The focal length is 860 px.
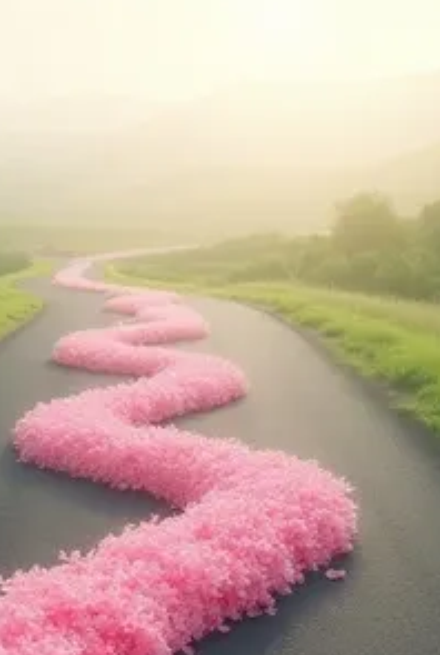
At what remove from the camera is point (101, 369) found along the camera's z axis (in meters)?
25.6

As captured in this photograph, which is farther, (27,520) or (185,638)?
(27,520)

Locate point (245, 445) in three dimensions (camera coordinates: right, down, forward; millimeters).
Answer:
(454, 2247, 16746)

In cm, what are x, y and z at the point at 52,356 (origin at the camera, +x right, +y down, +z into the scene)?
(-558, 96, 2826)

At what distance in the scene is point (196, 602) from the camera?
9.47 m

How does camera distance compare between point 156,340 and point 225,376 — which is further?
point 156,340

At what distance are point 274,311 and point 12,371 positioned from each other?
20.5 m

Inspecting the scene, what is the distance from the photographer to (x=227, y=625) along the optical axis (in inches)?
374

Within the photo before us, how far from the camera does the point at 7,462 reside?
1581 centimetres

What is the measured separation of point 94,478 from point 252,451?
9.20 ft

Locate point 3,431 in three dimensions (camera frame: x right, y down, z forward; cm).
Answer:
(-460, 221, 1804)

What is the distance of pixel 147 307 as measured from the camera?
43511 millimetres

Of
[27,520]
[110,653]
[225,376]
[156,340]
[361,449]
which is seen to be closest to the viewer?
[110,653]

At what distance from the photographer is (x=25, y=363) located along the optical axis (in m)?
27.2

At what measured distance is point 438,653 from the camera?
8.83 metres

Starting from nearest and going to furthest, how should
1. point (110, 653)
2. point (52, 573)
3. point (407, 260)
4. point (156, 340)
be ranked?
point (110, 653), point (52, 573), point (156, 340), point (407, 260)

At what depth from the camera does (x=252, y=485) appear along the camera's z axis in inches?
510

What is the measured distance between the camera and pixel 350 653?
8786 millimetres

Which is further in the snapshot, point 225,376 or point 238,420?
point 225,376

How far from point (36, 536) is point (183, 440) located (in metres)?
4.24

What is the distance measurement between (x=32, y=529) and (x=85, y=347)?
1570cm

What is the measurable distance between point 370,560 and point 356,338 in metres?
19.1

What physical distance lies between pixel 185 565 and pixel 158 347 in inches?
793
